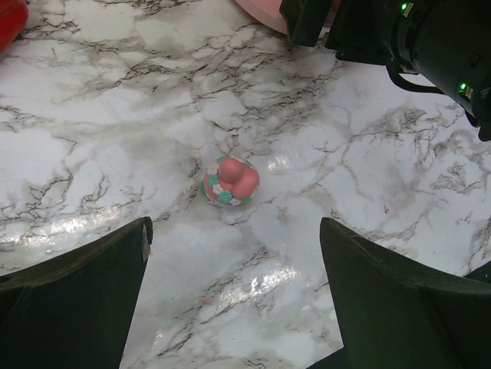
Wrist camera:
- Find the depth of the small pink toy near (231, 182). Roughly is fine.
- 22cm
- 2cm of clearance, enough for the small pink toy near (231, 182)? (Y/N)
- N
